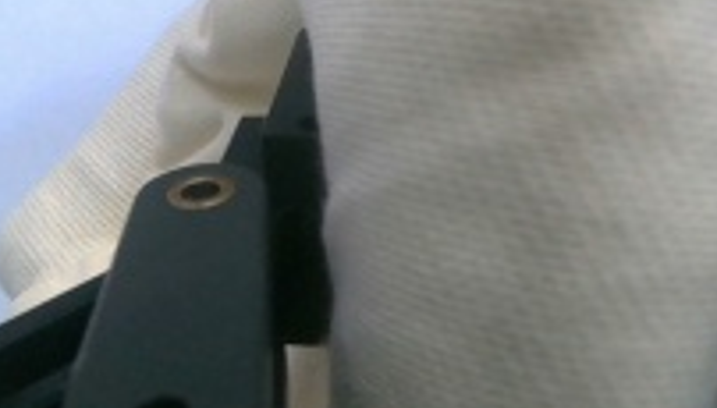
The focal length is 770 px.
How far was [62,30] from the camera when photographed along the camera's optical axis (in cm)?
29.1

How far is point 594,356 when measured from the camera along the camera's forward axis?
0.061 meters

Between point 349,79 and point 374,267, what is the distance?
0.057 feet

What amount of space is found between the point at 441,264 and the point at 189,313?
21 millimetres

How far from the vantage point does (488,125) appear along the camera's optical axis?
63 millimetres

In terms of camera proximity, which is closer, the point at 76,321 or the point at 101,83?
the point at 76,321

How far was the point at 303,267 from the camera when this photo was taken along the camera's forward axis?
0.094 metres

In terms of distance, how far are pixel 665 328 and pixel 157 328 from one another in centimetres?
4.1

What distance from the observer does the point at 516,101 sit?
0.061m

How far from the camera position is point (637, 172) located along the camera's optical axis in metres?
0.058

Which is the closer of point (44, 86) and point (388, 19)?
point (388, 19)

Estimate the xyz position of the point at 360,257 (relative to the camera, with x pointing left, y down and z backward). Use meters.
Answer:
(0.000, 0.005, -0.073)

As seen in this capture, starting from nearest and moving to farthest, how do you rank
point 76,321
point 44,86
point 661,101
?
point 661,101
point 76,321
point 44,86

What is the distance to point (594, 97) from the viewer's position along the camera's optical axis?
58mm

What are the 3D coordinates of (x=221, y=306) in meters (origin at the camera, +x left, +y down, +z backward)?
(0.011, 0.008, -0.066)

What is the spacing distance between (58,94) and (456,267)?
24.0 centimetres

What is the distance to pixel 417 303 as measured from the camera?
0.069m

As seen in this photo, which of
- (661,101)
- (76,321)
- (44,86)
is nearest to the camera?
(661,101)

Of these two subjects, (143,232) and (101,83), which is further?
(101,83)

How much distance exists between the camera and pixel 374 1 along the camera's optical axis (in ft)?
0.222

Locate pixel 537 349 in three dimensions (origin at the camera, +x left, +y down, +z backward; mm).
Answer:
(-15, 12, -63)

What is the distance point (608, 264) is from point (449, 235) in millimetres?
14
